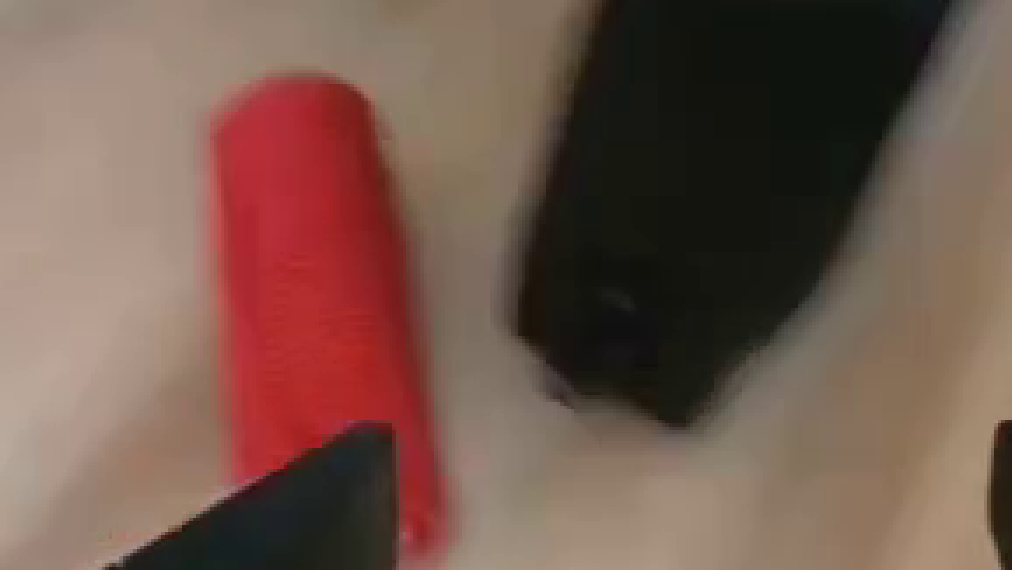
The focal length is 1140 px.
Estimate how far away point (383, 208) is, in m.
0.24
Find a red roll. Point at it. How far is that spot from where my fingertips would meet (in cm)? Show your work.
Where the fingertips would meet: pixel (715, 475), depth ≈ 11.0 cm
Red roll: pixel (316, 302), depth ≈ 22.3 cm
Forward = object depth - fingertip depth = 22.3 - 11.0 = 11.3 cm
Right of the fingertips ≈ -6.8 cm
Down from the fingertips ≈ -1.4 cm
Distance = √(forward² + right² + down²) = √(11.3² + (-6.8)² + (-1.4)²) = 13.3 cm
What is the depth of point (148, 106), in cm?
29.0
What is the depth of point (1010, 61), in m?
0.35
